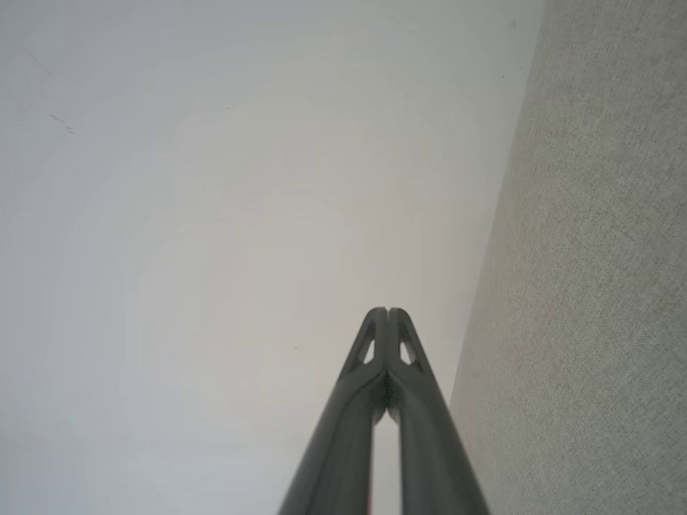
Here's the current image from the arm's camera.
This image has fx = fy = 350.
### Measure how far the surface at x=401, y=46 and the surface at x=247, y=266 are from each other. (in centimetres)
41.4

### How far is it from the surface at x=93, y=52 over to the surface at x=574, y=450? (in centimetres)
65.6

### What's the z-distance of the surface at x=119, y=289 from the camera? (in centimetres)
62.9

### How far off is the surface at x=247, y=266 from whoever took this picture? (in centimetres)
61.7

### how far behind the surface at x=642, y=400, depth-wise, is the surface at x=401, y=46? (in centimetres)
33.3

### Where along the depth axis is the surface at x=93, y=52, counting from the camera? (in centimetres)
47.2

